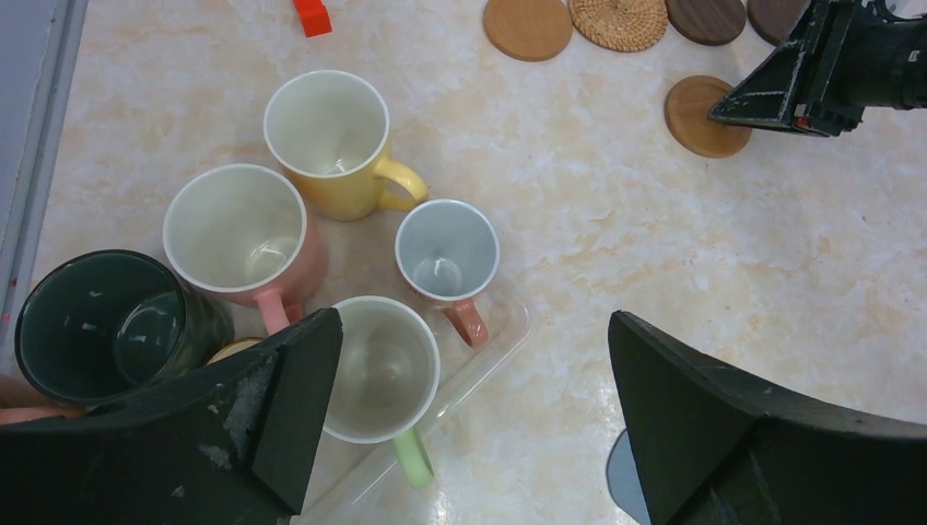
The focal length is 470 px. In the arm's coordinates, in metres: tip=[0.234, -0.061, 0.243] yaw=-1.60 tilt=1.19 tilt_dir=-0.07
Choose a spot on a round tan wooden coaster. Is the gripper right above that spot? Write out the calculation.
Round tan wooden coaster: pixel (713, 139)
Spot straight below the gripper: (438, 381)
Error right in the image ≈ 0.259 m
Error up in the image ≈ 0.231 m
Image right, in the arm's axes = (cos(yaw), sin(yaw)) = (cos(-1.60), sin(-1.60)) = (-0.029, -1.000)
Image up, in the arm's axes = (-sin(yaw), cos(yaw)) = (1.000, -0.029)
Move = error right × image right + error up × image up = 0.259 × (-0.029, -1.000) + 0.231 × (1.000, -0.029) = (0.223, -0.266) m
New position = tip + move = (0.234, -0.061) + (0.223, -0.266) = (0.457, -0.327) m
Distance to move = √(0.223² + (-0.266)²) = 0.347 m
Lined up (within 0.02 m)? 0.347 ≥ 0.02, so no
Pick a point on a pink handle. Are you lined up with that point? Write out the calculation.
Pink handle: pixel (461, 314)
Spot straight below the gripper: (438, 381)
Error right in the image ≈ 0.011 m
Error up in the image ≈ 0.037 m
Image right, in the arm's axes = (cos(yaw), sin(yaw)) = (cos(-1.60), sin(-1.60)) = (-0.029, -1.000)
Image up, in the arm's axes = (-sin(yaw), cos(yaw)) = (1.000, -0.029)
Move = error right × image right + error up × image up = 0.011 × (-0.029, -1.000) + 0.037 × (1.000, -0.029) = (0.037, -0.012) m
New position = tip + move = (0.234, -0.061) + (0.037, -0.012) = (0.271, -0.073) m
Distance to move = √(0.037² + (-0.012)²) = 0.039 m
Lined up (within 0.02 m)? 0.039 ≥ 0.02, so no
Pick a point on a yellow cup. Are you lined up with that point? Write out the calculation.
Yellow cup: pixel (326, 114)
Spot straight below the gripper: (438, 381)
Error right in the image ≈ -0.092 m
Error up in the image ≈ 0.186 m
Image right, in the arm's axes = (cos(yaw), sin(yaw)) = (cos(-1.60), sin(-1.60)) = (-0.029, -1.000)
Image up, in the arm's axes = (-sin(yaw), cos(yaw)) = (1.000, -0.029)
Move = error right × image right + error up × image up = -0.092 × (-0.029, -1.000) + 0.186 × (1.000, -0.029) = (0.189, 0.087) m
New position = tip + move = (0.234, -0.061) + (0.189, 0.087) = (0.423, 0.026) m
Distance to move = √(0.189² + 0.087²) = 0.208 m
Lined up (within 0.02 m)? 0.208 ≥ 0.02, so no
